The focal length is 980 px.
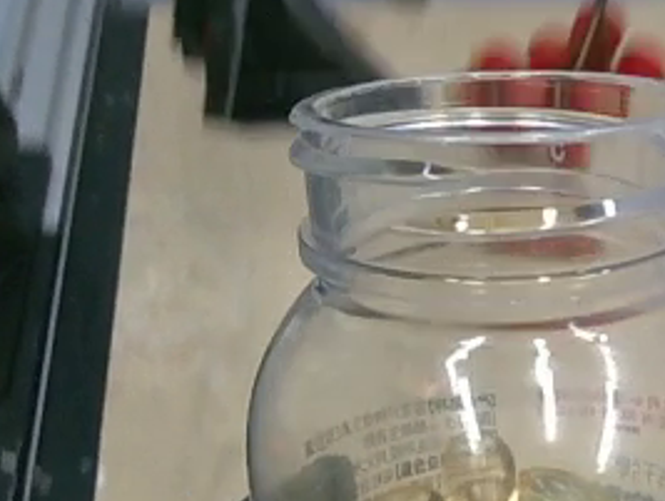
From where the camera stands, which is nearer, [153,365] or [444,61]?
[153,365]

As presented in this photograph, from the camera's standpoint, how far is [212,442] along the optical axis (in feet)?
1.887

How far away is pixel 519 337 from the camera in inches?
3.27

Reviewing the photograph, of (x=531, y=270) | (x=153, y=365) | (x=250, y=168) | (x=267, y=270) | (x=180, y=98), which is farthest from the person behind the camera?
(x=180, y=98)

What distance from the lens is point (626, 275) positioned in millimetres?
83

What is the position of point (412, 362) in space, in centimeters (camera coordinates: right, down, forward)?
(0.7, 1.0, 8.6)

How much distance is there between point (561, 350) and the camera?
0.083m

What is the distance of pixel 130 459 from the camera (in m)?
0.573

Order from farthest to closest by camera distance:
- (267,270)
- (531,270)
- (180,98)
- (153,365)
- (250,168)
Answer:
(180,98)
(250,168)
(267,270)
(153,365)
(531,270)

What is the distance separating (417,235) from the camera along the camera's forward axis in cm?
8.5

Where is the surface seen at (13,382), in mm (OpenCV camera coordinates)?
(-181, 78, 606)

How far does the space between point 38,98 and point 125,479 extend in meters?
0.316

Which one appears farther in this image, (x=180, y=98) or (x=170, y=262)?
(x=180, y=98)

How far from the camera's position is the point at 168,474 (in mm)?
565

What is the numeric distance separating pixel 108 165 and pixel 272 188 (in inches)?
4.49

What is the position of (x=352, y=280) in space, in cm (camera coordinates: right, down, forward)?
(0.2, 0.3, 8.9)

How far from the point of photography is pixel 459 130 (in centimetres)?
8.8

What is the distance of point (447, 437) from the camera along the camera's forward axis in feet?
0.273

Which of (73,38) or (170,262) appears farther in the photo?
(73,38)

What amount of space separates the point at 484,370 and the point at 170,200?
62.4cm

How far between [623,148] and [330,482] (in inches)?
1.55

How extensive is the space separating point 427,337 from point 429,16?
0.751 metres

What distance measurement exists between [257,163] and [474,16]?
0.229 metres
